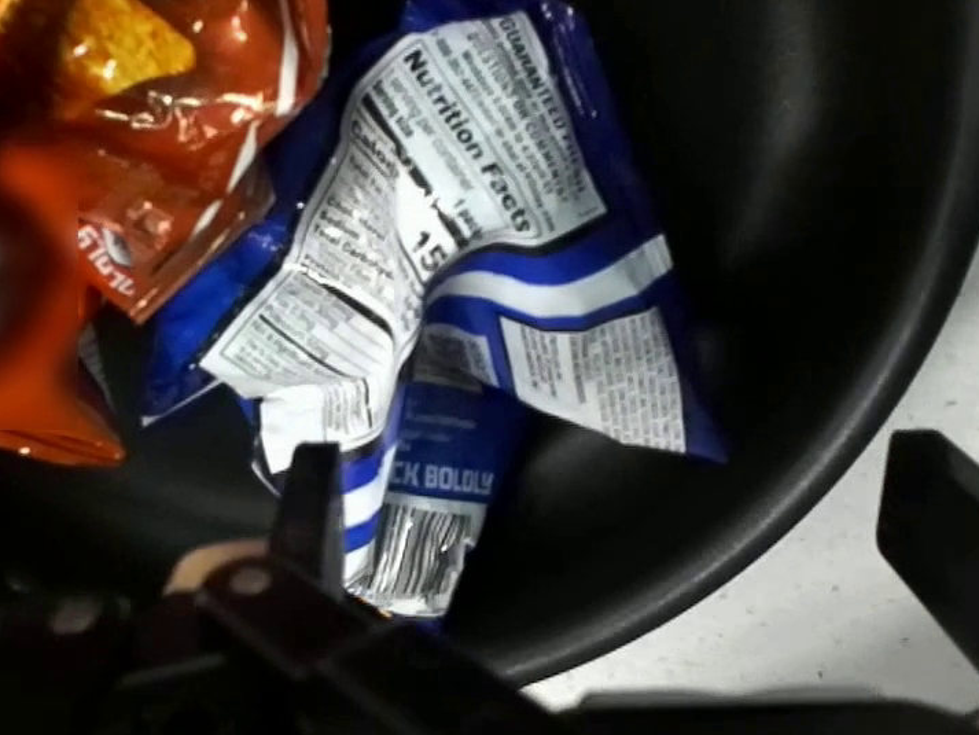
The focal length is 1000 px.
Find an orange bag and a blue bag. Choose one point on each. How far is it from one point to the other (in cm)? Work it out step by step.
Orange bag: pixel (128, 127), depth ≈ 20.4 cm
Blue bag: pixel (555, 142), depth ≈ 20.4 cm
Gap across the image ≈ 8.7 cm
Depth gap = 20.4 - 20.4 = 0.0 cm
Total distance = √(gap across the image² + depth gap²) = √(8.7² + 0.0²) = 8.7 cm
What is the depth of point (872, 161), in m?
0.227
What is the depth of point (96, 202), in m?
0.189
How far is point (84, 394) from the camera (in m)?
0.223
